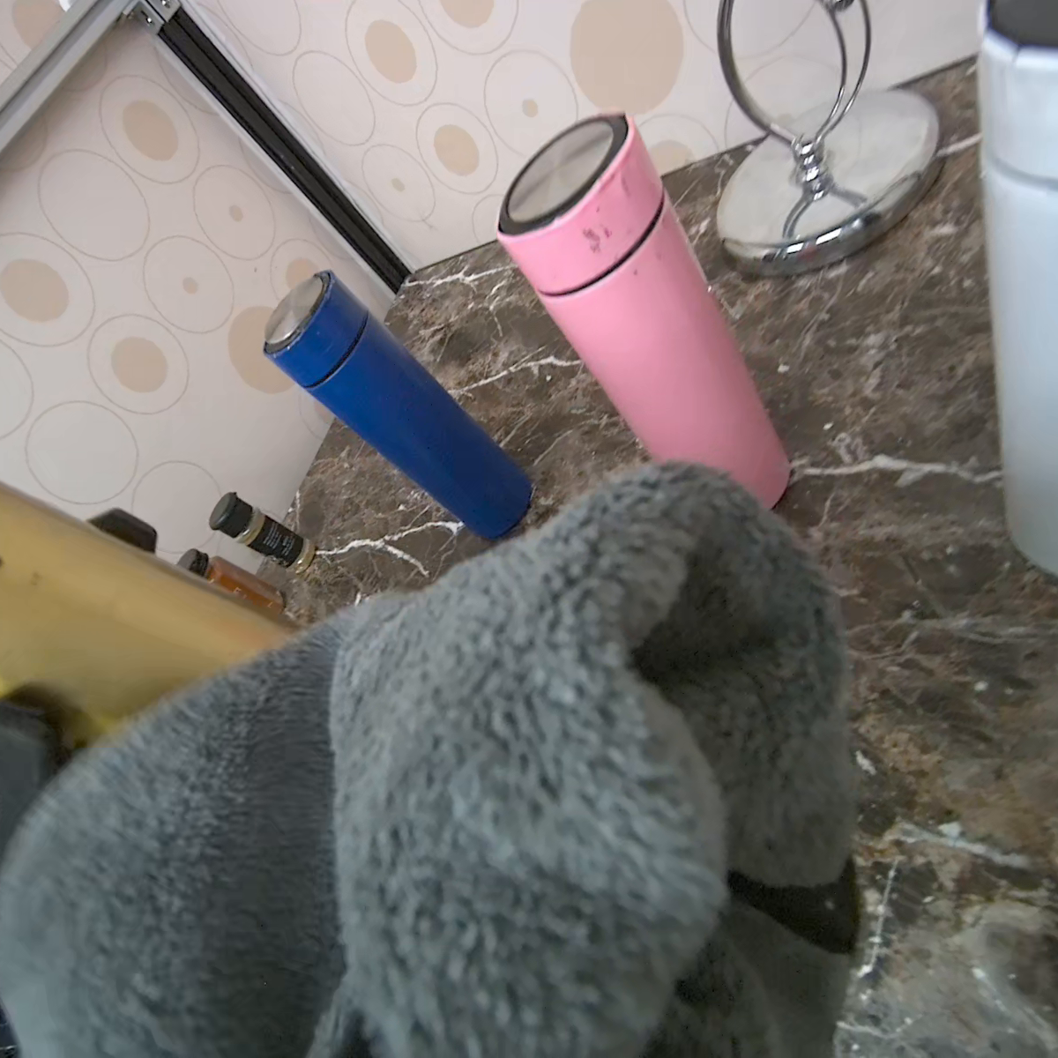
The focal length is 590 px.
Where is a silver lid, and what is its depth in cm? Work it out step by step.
Pixel: (297, 306)
Edges: (266, 349), (323, 273)
Size in pixels = √((323 - 266)² + (349 - 273)²) = 95 px
Physical size ≈ 5.5 cm
Distance from the camera = focal length × physical size / size in pixels = 590 × 5.5 / 95 = 34.2 cm
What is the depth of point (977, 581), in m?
0.274
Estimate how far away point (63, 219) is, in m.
0.621
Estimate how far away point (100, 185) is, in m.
0.641
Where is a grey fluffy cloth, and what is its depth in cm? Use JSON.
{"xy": [227, 853], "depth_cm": 7.4}
